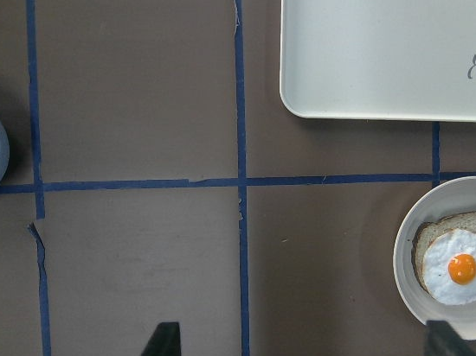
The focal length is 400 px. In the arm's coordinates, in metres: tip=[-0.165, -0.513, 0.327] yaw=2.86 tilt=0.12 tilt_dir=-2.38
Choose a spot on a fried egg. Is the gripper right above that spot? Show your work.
Fried egg: pixel (460, 263)
Where the gripper would land: (264, 233)
Error right in the picture ≈ 0.229 m
Error up in the picture ≈ -0.038 m
Picture right, in the arm's axes = (cos(yaw), sin(yaw)) = (cos(2.86), sin(2.86)) = (-0.961, 0.278)
Picture up, in the arm's axes = (-sin(yaw), cos(yaw)) = (-0.278, -0.961)
Move = error right * picture right + error up * picture up = 0.229 * (-0.961, 0.278) + (-0.038) * (-0.278, -0.961) = (-0.210, 0.100) m
Target = tip + move = (-0.165, -0.513) + (-0.210, 0.100) = (-0.375, -0.413) m
Length of the move = sqrt((-0.210)^2 + 0.100^2) = 0.233 m
Lined up (within 0.02 m)? 0.233 >= 0.02, so no
